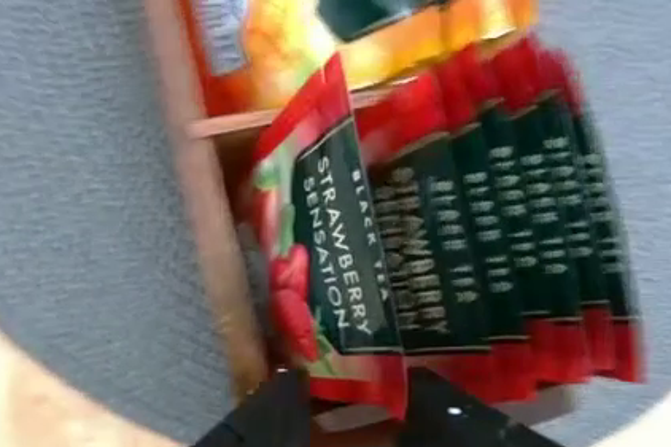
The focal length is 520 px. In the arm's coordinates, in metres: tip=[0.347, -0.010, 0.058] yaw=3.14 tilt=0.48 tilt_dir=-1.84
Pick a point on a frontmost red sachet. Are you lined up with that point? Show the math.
Frontmost red sachet: pixel (329, 253)
Where the gripper would land: (352, 376)
Offset right in the picture ≈ -0.007 m
Offset up in the picture ≈ 0.024 m
Picture right, in the arm's axes = (cos(yaw), sin(yaw)) = (cos(3.14), sin(3.14)) = (-1.000, 0.002)
Picture up, in the arm's axes = (-sin(yaw), cos(yaw)) = (-0.002, -1.000)
Move = offset right × picture right + offset up × picture up = -0.007 × (-1.000, 0.002) + 0.024 × (-0.002, -1.000) = (0.007, -0.024) m
Target = tip + move = (0.347, -0.010) + (0.007, -0.024) = (0.354, -0.034) m
Distance to move = √(0.007² + (-0.024)²) = 0.025 m
Lined up (within 0.02 m)? 0.025 ≥ 0.02, so no
